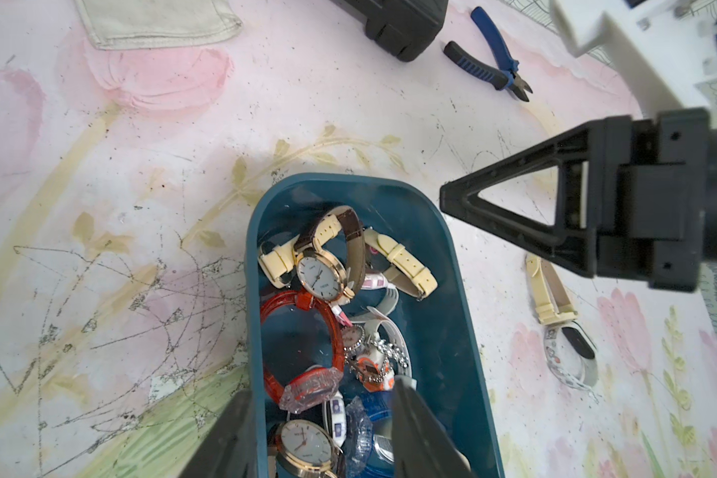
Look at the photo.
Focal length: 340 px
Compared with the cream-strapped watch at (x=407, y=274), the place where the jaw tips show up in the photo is lower.
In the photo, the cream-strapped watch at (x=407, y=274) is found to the right of the gripper.
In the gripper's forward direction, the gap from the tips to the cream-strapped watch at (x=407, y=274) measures 158 millimetres.
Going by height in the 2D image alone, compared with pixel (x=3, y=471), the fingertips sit higher.
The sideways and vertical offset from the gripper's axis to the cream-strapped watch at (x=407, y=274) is 65 millimetres right and 70 millimetres down.
